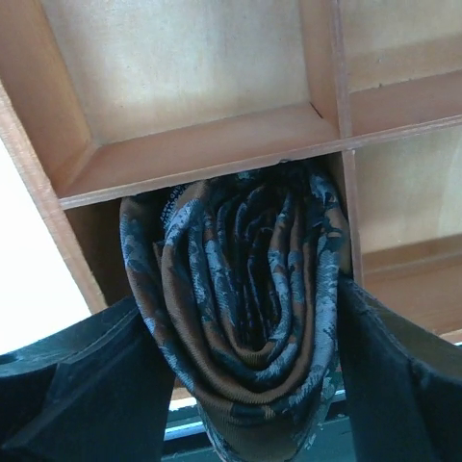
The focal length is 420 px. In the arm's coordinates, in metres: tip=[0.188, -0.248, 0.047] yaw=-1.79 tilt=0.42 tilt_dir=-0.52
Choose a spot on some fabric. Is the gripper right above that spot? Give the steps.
Fabric: at (235, 241)
Going straight down, the gripper lands at: (256, 283)
Error right in the image ≈ -0.008 m
Error up in the image ≈ 0.026 m
Image right, in the arm's axes = (cos(yaw), sin(yaw)) = (cos(-1.79), sin(-1.79)) = (-0.217, -0.976)
Image up, in the arm's axes = (-sin(yaw), cos(yaw)) = (0.976, -0.217)
Move = error right × image right + error up × image up = -0.008 × (-0.217, -0.976) + 0.026 × (0.976, -0.217) = (0.027, 0.002) m
Target = tip + move = (0.188, -0.248) + (0.027, 0.002) = (0.215, -0.246) m
Distance to move = √(0.027² + 0.002²) = 0.027 m
Lined up (within 0.02 m)? 0.027 ≥ 0.02, so no
